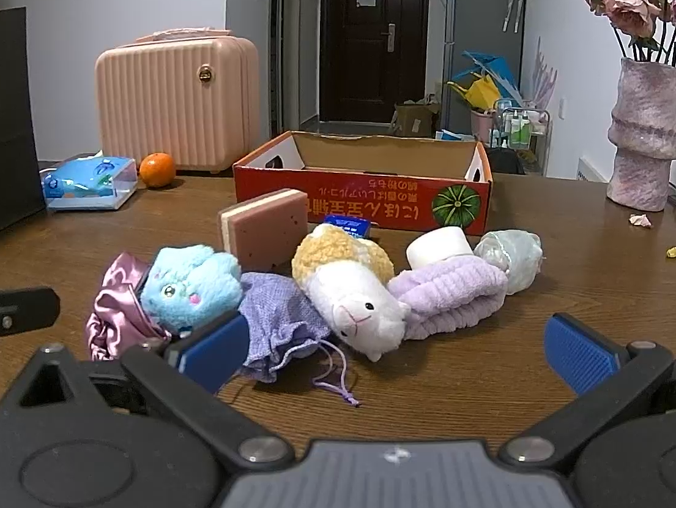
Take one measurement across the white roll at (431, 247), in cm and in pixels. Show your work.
Real size ≈ 5.8 cm
Endpoints: (406, 254), (466, 238)
Apparent size = sqrt((466 - 406)^2 + (254 - 238)^2) = 62 px
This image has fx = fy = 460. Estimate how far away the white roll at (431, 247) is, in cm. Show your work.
Distance = focal length * real size / apparent size = 460 * 5.8 / 62 = 43.0 cm
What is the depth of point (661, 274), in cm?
47.2
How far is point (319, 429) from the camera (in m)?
0.266
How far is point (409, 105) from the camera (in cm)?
458.8
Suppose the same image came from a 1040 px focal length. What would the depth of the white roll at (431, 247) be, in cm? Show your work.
Distance = focal length * real size / apparent size = 1040 * 5.8 / 62 = 97.3 cm
